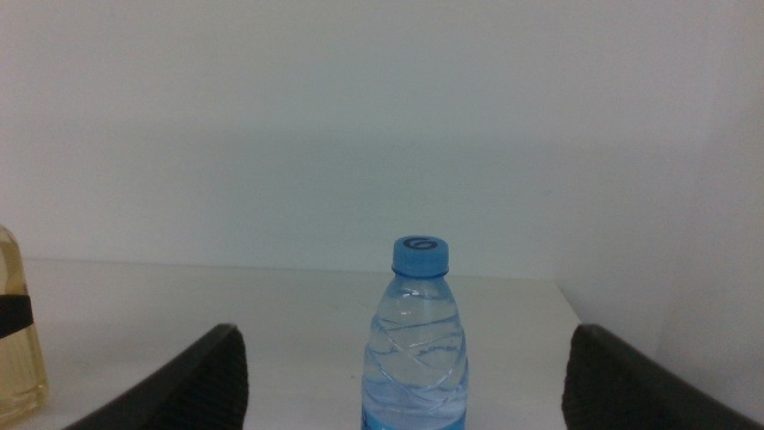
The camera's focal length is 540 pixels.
Tell me if the tool tip is pointed at the blue cap @ (420,251) with no more than 2 centimetres of miss. (Y/N)
Answer: N.
How far ahead of the fingertips, along the approach axis, is the blue cap @ (420,251)?
Answer: 17.4 centimetres.
fingers to the bottle @ (414,357) how far
Answer: 18.6 centimetres.
